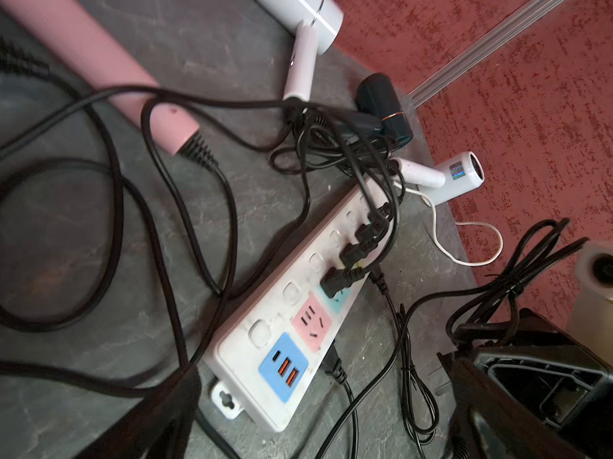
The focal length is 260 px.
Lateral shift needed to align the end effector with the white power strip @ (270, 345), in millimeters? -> left by 41
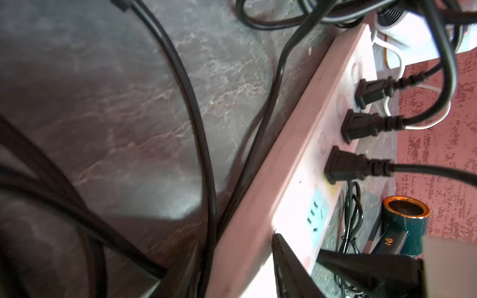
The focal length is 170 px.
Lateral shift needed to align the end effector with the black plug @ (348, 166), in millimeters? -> right by 85
